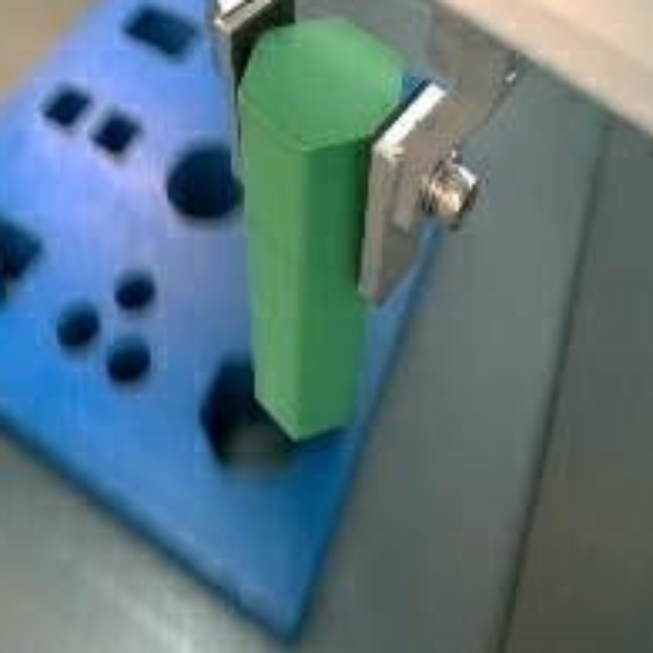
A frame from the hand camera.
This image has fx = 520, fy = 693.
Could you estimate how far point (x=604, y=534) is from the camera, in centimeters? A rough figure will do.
It's roughly 23 centimeters from the lens.

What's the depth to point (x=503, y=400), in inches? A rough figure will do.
It's roughly 11 inches from the lens.

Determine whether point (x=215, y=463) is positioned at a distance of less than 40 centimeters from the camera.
yes

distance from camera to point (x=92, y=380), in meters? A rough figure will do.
0.21 meters.

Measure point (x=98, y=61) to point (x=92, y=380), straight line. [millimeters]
Around 156 millimeters, point to point.

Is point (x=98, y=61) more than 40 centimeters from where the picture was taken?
no

